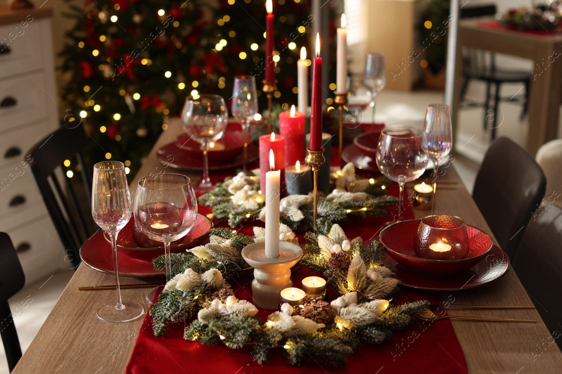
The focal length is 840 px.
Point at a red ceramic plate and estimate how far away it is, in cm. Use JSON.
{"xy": [457, 279], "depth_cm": 148.1}
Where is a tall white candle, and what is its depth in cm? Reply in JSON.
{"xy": [272, 210], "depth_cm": 135.0}
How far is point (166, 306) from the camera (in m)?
1.374
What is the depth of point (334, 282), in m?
1.453
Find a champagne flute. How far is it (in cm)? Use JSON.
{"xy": [113, 224], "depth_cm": 142.3}
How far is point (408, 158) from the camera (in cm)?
165.6
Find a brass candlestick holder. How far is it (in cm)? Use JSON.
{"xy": [314, 166], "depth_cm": 156.2}
